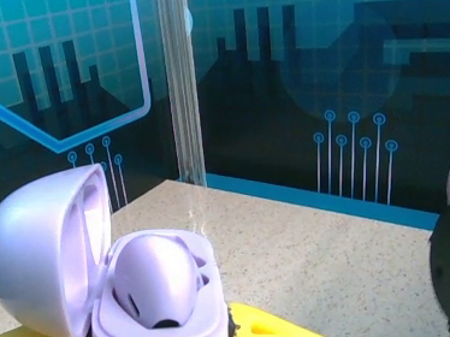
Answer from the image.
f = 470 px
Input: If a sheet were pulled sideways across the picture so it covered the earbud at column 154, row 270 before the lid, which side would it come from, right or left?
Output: right
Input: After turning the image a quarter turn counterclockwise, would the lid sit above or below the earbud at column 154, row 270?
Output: below
